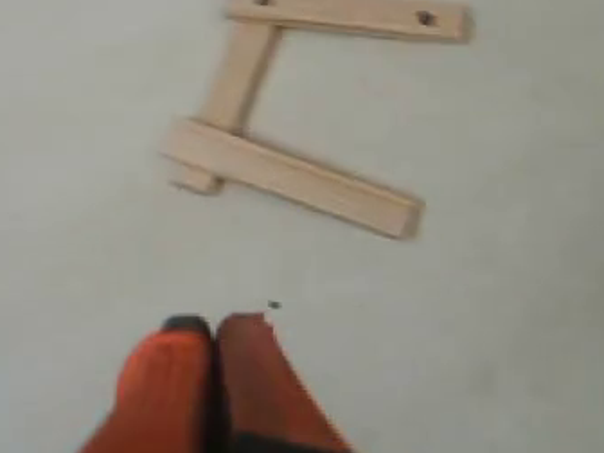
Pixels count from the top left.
Checking: how far is the spot at pixel (304,141) from the spot at pixel (443,209) (meters)?
=> The real-world distance between the spot at pixel (304,141) and the spot at pixel (443,209) is approximately 0.066 metres.
For this image, is the spot at pixel (443,209) less than 0.2 metres away from the camera? Write 1 for yes and 0 for no.
=> 0
In this picture, how far from the camera is the spot at pixel (304,141) (meters)?
=> Looking through the camera, the spot at pixel (304,141) is about 0.392 metres away.
How far away from the viewer does the spot at pixel (56,403) sit (meters)?
=> Relative to the camera, the spot at pixel (56,403) sits at a depth of 0.349 metres.
Depth reading at the spot at pixel (414,81) (meters)?
=> The distance from the camera to the spot at pixel (414,81) is 0.406 metres.
Work out how far the spot at pixel (482,428) is from the camera's viewpoint. [meters]
=> The camera is separated from the spot at pixel (482,428) by 0.364 metres.
Tell me how far into the scene the spot at pixel (504,60) sits, measured from the camera. [meters]
=> The spot at pixel (504,60) has a depth from the camera of 0.414 metres.
